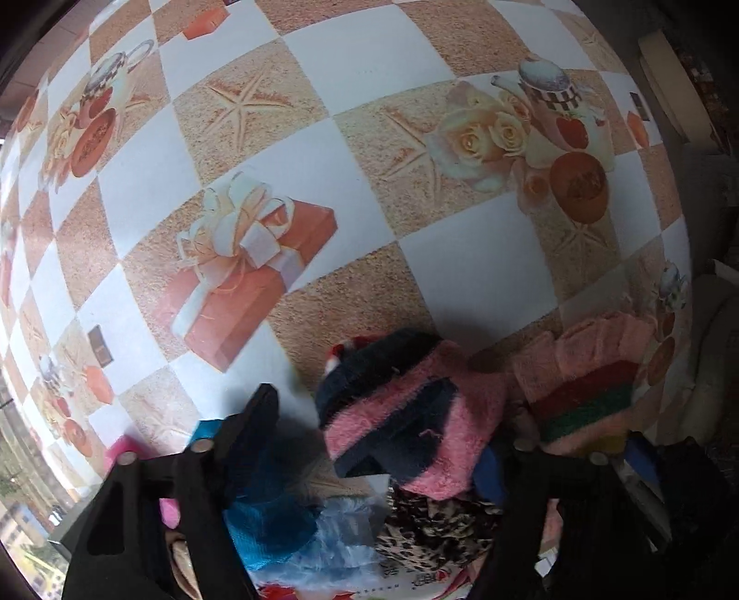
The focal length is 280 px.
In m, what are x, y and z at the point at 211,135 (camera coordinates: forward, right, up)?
(0.098, -0.070, 0.083)

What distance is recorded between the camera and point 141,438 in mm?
134

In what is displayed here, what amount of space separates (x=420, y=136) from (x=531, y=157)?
2.26 inches

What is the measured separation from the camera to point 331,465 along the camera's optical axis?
137 millimetres

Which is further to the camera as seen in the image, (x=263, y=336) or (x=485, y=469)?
(x=263, y=336)

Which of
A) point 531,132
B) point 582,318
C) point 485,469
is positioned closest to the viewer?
point 485,469

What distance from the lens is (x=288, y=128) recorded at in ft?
0.328

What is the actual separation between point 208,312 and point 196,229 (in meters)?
0.039

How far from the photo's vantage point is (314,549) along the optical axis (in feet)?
0.394

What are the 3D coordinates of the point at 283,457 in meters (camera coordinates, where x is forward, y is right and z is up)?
(0.135, -0.042, -0.077)

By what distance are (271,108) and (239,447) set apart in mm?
135

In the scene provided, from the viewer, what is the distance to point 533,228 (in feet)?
0.369

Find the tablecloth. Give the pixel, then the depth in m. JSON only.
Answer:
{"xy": [351, 138], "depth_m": 0.102}

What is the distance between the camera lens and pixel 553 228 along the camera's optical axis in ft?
0.369

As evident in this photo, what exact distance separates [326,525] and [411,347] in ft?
0.395

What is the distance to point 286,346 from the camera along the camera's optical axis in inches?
4.80

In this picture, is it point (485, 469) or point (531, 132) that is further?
point (531, 132)

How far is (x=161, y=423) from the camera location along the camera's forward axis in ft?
0.431
